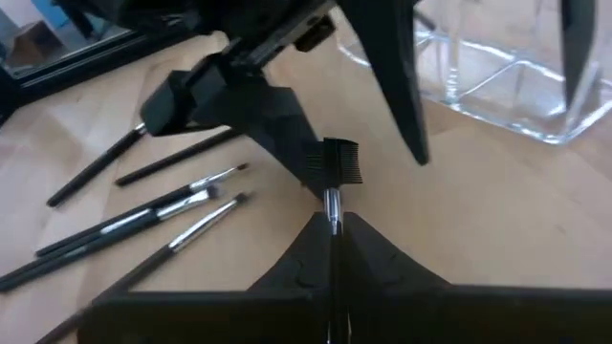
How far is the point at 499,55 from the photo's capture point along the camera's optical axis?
203mm

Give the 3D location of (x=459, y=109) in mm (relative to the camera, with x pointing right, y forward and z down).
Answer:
(90, 179, -37)

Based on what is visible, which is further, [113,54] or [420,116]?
[113,54]

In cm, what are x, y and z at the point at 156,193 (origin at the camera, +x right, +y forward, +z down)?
(-9.7, 20.4, 1.3)

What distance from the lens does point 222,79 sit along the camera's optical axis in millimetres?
136

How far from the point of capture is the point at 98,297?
0.156m

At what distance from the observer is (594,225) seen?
0.116 metres

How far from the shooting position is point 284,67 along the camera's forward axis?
278 mm

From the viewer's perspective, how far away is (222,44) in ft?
1.192

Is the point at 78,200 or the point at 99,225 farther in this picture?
the point at 78,200

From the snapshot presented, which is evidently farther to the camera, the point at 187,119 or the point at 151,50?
the point at 151,50

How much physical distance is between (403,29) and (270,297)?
0.111m

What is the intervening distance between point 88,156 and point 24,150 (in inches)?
4.35

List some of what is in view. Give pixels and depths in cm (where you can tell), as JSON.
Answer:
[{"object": "clear container", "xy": [516, 91]}, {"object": "comb-headed brush", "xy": [337, 166], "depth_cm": 13.9}]

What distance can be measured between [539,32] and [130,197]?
0.979ft

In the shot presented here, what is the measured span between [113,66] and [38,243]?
11.47 inches

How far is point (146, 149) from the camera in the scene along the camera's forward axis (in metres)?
0.246

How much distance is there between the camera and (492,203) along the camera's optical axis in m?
0.134
